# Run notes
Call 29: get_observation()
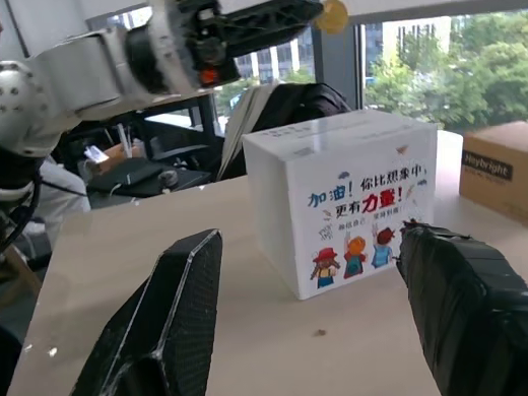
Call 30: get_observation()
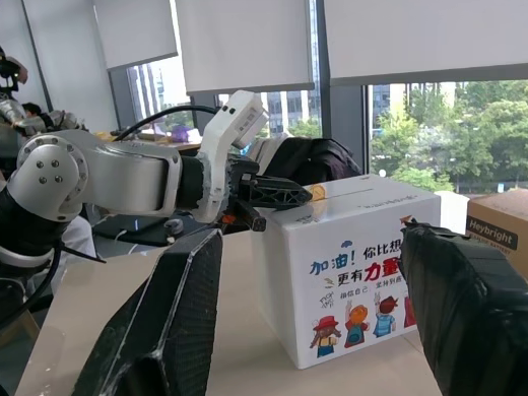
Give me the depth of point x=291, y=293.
363 millimeters

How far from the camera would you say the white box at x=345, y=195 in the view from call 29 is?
373 millimeters

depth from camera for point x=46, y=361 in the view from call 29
360 millimeters

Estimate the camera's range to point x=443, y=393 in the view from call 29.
75 millimeters

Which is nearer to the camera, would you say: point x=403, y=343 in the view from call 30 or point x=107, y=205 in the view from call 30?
point x=107, y=205 in the view from call 30

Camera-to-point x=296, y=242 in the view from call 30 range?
345 millimeters

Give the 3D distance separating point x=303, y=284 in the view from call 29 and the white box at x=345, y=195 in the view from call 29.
97 millimeters

